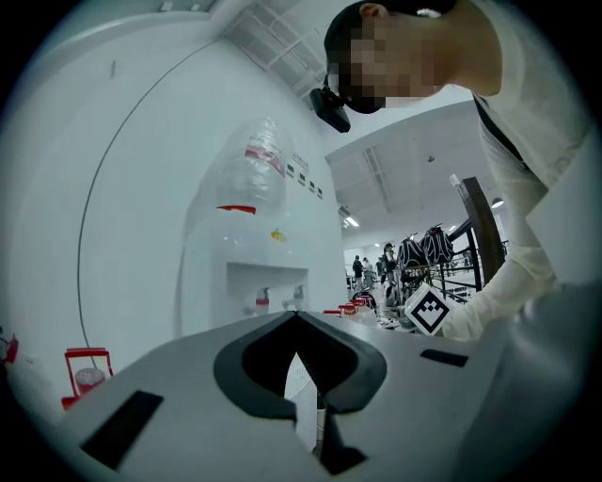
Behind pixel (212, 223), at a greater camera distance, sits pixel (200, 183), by 23.4 cm.
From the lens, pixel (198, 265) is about 25.3 cm away.
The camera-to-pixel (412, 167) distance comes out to 322.7 cm.
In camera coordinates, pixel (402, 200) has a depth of 482.7 cm.
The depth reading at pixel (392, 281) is 275.5 cm.
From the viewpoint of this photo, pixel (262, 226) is 30.5 cm away.
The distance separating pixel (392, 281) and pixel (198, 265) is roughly 348.0 cm.
